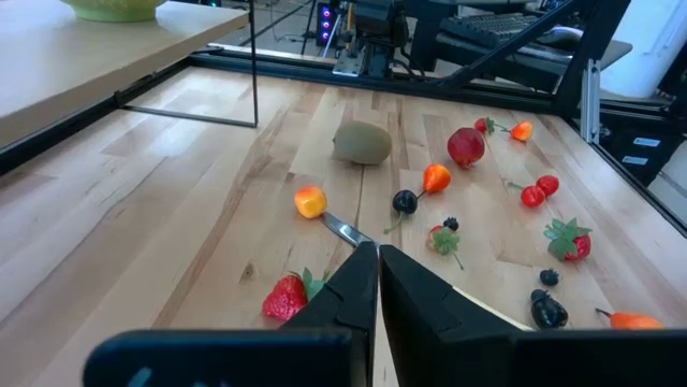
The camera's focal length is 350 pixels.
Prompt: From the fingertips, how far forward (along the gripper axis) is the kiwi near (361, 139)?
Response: 0.317 m

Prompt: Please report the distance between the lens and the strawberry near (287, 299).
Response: 0.238 m

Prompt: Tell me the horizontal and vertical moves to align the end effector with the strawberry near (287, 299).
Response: left 0.051 m, down 0.092 m

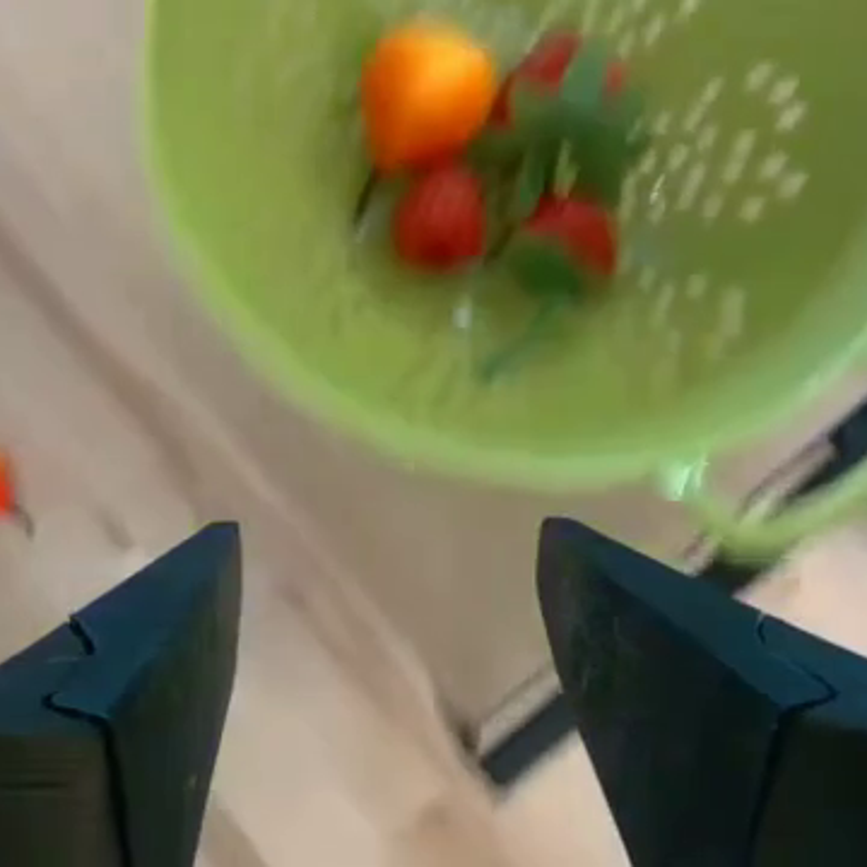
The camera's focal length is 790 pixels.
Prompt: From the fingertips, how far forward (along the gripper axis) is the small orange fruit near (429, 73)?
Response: 0.098 m

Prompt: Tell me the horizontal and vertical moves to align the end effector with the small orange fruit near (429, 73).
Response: right 0.012 m, up 0.069 m

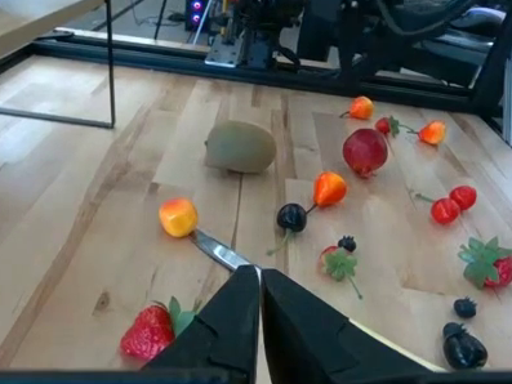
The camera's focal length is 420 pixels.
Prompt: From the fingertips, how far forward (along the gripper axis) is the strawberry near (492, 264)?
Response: 0.193 m

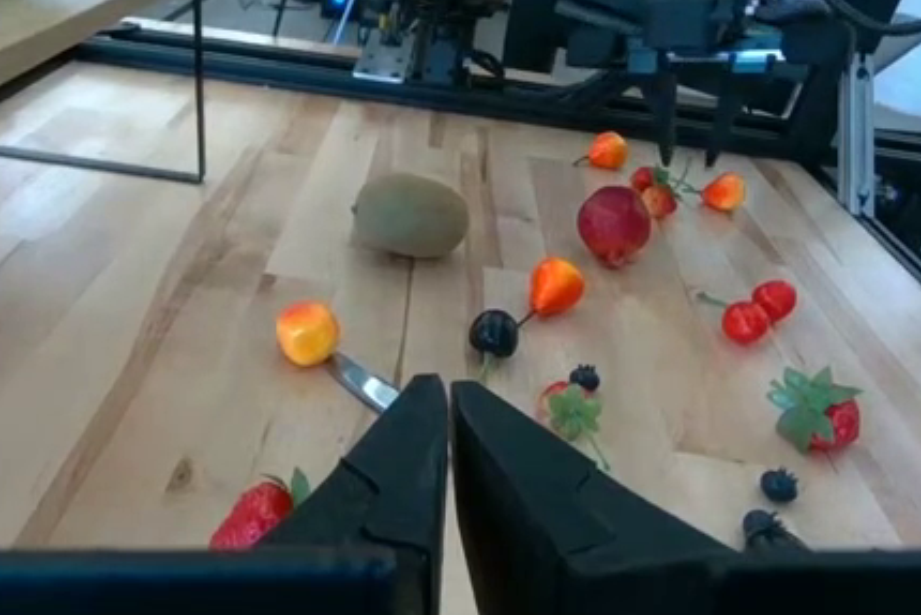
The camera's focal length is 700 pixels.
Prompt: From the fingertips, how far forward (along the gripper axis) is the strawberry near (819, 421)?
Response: 0.188 m

